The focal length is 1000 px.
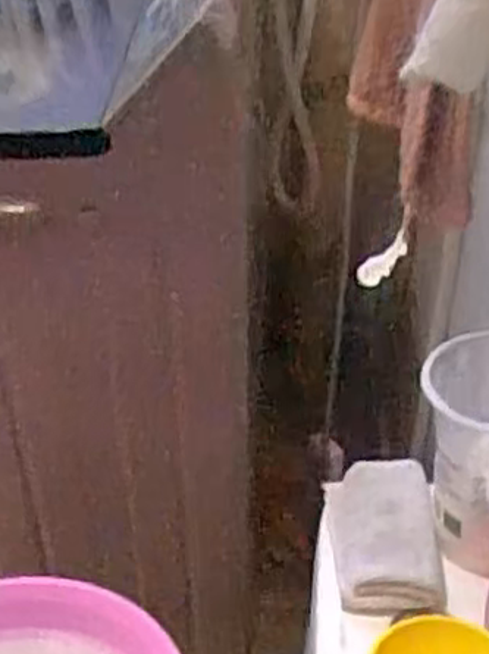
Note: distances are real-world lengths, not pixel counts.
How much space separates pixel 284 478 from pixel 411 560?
0.73 metres

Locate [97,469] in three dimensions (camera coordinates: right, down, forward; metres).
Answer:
(-0.217, 0.212, 1.473)

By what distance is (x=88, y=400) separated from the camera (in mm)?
1388

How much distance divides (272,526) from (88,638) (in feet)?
2.00

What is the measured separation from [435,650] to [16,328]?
0.77 metres

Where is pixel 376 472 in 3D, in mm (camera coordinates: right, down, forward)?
(110, 122, 826)

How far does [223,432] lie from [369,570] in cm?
72.7

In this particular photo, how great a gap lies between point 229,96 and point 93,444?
579mm

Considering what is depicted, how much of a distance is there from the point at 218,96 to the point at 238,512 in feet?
2.20

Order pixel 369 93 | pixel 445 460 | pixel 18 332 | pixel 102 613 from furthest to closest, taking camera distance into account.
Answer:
pixel 18 332 → pixel 102 613 → pixel 445 460 → pixel 369 93

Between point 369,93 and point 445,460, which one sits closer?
point 369,93

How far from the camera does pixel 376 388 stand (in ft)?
4.40

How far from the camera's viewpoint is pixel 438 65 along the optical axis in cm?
28.0

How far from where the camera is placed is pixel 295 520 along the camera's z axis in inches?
58.97

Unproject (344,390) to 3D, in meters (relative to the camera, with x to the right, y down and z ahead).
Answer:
(0.136, 0.087, 1.355)

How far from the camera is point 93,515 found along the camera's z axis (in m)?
1.52

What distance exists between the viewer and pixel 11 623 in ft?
3.12

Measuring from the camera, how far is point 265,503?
1493mm

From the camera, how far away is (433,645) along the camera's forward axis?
619 millimetres

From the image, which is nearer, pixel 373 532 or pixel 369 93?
pixel 369 93

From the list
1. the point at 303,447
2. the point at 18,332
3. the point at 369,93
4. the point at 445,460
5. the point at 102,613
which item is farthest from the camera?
the point at 303,447

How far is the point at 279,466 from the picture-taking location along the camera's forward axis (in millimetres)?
1447

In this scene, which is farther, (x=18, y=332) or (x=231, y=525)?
(x=231, y=525)
